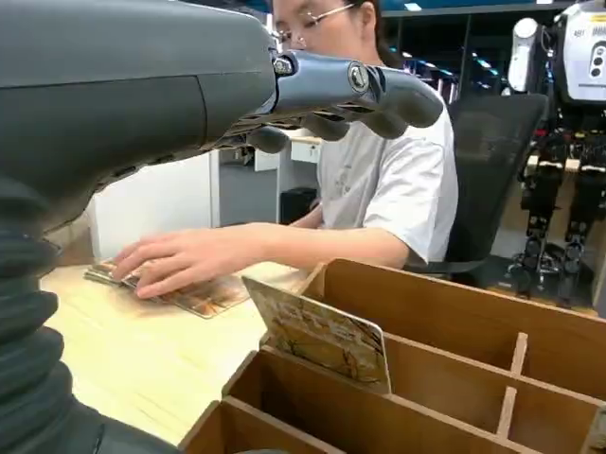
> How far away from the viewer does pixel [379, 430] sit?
149 millimetres
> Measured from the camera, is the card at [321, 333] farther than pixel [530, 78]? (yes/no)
no
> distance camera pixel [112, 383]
312 millimetres
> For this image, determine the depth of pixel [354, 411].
153 millimetres
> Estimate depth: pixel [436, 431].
135 millimetres
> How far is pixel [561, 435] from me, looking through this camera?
135 millimetres
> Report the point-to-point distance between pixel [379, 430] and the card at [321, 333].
45 millimetres
